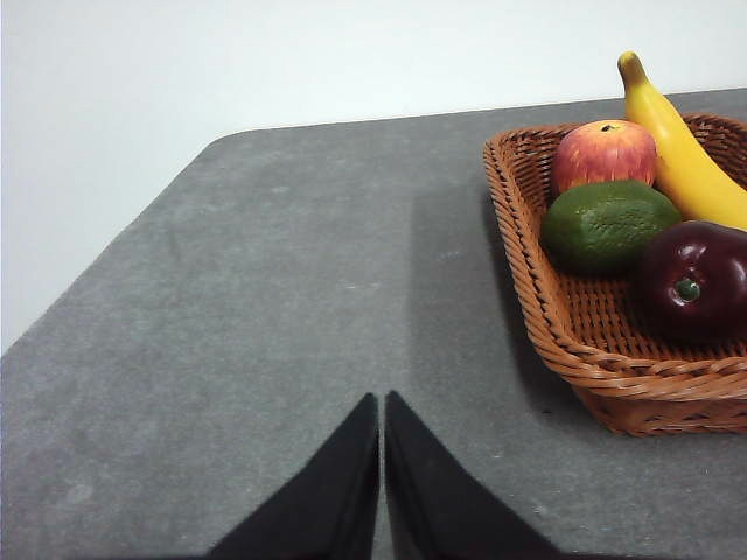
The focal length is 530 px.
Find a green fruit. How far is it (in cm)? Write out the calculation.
Location: (600, 224)
Edges: (556, 265), (645, 184)
Size in the image = sqrt((645 - 556)^2 + (265 - 184)^2) = 120 px
Actual size: about 7.1 cm
Distance = focal length * actual size / size in the image = 530 * 7.1 / 120 = 31.4 cm
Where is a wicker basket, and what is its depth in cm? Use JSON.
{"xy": [644, 384], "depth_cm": 19.7}
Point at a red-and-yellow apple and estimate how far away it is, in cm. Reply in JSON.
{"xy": [605, 151], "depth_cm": 35.3}
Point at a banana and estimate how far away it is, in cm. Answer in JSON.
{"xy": [704, 193], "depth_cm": 33.9}
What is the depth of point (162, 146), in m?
0.73
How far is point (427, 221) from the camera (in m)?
0.45
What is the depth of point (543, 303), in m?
0.24
